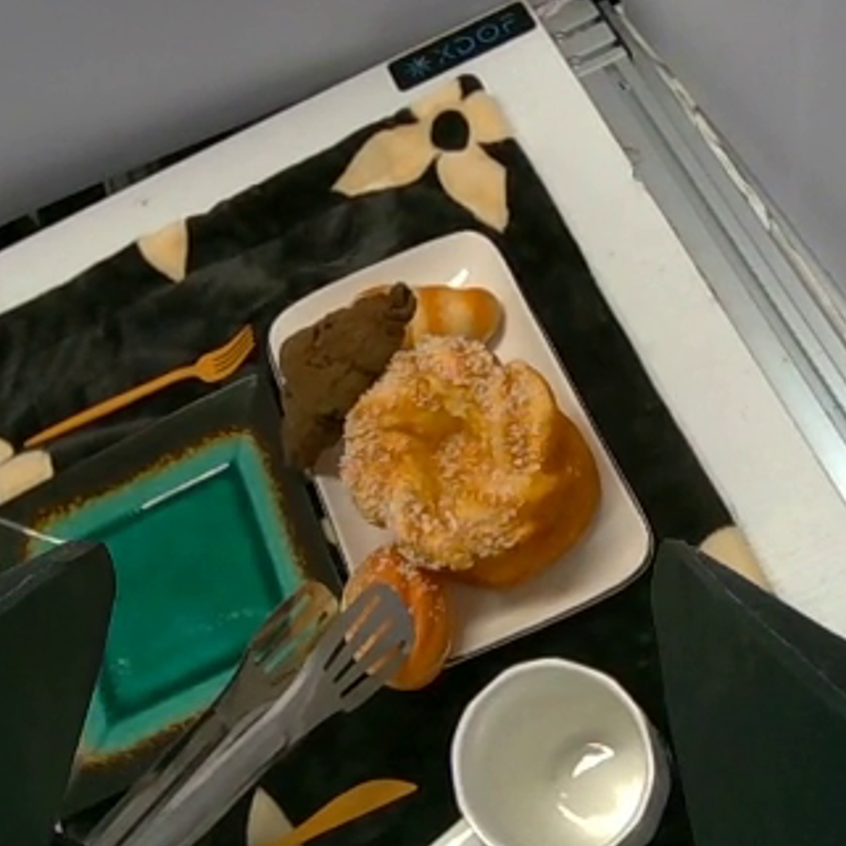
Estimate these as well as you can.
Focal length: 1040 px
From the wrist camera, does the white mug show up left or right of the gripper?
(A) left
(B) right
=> B
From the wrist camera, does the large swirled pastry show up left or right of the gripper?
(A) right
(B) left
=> A
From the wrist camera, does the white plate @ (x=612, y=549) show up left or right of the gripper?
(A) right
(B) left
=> A
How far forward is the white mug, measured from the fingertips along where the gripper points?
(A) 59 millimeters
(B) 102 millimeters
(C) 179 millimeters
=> B
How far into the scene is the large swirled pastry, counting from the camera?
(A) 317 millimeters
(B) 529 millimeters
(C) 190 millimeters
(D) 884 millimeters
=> B
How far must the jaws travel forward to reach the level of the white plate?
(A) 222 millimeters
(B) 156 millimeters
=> A
